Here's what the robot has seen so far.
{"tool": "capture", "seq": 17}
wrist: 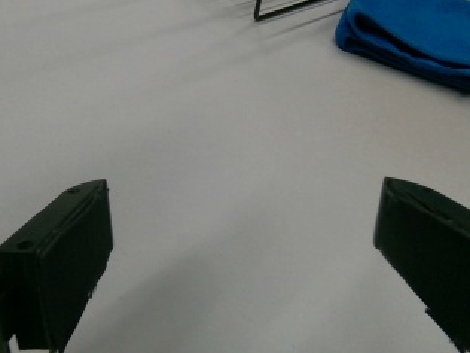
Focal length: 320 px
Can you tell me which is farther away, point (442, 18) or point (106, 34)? point (442, 18)
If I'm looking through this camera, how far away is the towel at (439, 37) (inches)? 12.1
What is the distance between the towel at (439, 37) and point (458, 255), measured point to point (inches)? 12.0
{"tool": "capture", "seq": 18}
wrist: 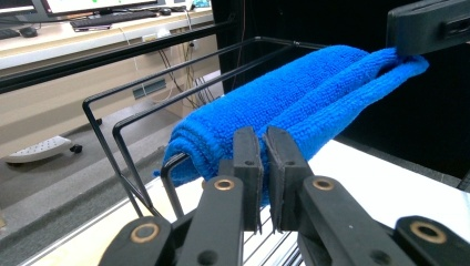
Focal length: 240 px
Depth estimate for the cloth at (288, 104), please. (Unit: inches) 4.6
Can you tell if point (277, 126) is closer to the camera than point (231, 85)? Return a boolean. true
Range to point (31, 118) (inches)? 42.6
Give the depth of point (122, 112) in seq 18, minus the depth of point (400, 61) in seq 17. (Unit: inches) 67.2
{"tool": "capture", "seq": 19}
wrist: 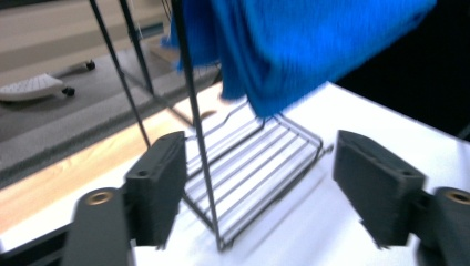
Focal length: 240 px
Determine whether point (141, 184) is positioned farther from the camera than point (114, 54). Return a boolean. false
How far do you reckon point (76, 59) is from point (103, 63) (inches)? 28.2
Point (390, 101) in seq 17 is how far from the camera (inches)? 9.9
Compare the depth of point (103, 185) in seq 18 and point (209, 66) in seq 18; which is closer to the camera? point (103, 185) in seq 18
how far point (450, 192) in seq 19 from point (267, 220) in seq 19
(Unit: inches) 10.1
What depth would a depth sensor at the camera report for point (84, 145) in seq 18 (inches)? 64.6
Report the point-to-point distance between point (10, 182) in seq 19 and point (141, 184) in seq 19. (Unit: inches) 56.9
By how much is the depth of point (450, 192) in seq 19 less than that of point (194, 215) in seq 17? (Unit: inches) 3.9
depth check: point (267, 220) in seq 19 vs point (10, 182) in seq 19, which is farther point (10, 182) in seq 19
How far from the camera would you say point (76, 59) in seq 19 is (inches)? 46.5
